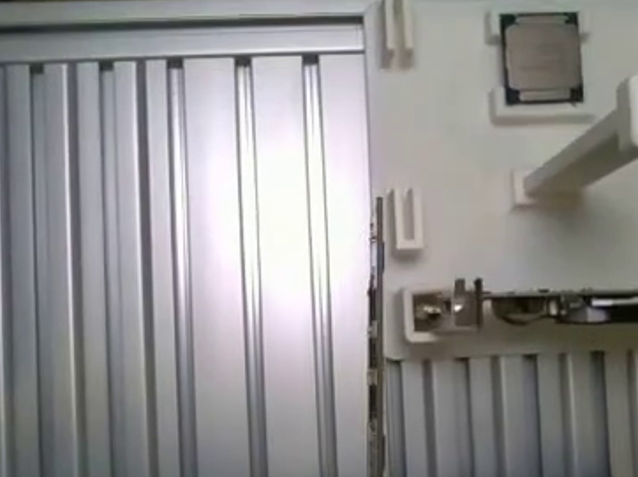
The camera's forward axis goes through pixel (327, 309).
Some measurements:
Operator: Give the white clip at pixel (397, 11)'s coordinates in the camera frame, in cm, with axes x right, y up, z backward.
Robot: (3.9, 17.0, -39.3)
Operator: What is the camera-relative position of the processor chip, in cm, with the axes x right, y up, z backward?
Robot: (12.1, 13.3, -38.9)
